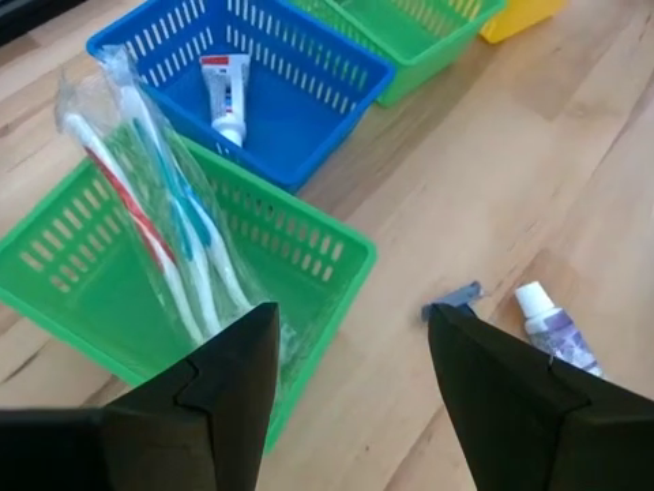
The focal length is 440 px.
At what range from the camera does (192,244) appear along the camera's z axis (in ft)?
0.670

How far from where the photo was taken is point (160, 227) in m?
0.213

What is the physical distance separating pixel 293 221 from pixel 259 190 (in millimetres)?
24

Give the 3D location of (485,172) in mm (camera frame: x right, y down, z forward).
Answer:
(114, -53, 321)

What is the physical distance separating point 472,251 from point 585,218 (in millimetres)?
94

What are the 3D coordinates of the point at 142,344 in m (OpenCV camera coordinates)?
(-0.101, 0.054, 0.236)

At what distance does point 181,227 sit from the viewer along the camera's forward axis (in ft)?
0.668

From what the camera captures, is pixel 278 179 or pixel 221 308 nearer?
pixel 221 308

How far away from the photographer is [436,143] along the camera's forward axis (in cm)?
32.6

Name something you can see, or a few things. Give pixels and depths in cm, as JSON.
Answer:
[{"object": "blue bin", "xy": [273, 75], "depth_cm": 32.7}]

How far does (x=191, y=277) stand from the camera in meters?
0.202

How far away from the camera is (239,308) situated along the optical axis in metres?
0.217

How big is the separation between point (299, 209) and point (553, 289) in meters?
0.180

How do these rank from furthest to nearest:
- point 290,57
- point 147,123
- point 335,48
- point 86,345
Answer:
point 290,57 > point 335,48 > point 147,123 > point 86,345

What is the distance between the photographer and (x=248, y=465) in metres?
0.079

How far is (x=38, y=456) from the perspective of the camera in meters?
0.035

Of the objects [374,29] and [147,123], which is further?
[374,29]
